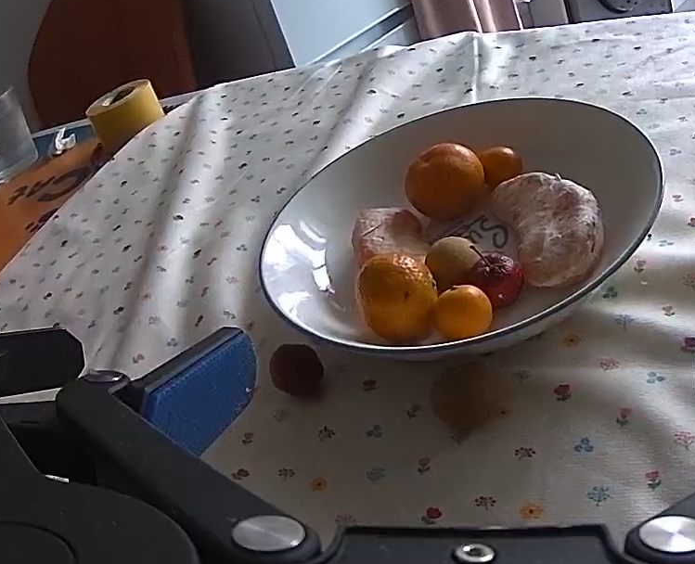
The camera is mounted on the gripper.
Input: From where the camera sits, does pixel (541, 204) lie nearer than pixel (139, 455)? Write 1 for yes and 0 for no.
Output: 0
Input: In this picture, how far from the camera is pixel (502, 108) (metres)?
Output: Close to 0.40 m.
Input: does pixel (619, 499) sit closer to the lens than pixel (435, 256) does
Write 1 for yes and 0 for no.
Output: 1
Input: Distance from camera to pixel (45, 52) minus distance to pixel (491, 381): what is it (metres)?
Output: 1.05 m more distance.
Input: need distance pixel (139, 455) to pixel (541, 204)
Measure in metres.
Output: approx 0.29 m
